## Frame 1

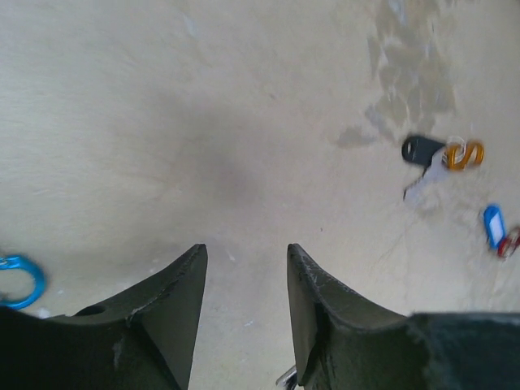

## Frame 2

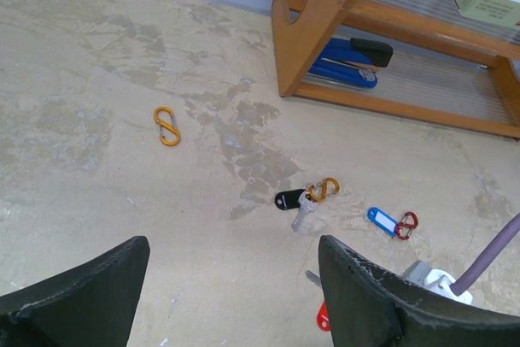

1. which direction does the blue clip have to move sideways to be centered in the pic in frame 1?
Left.
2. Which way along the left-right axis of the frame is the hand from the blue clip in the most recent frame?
Left.
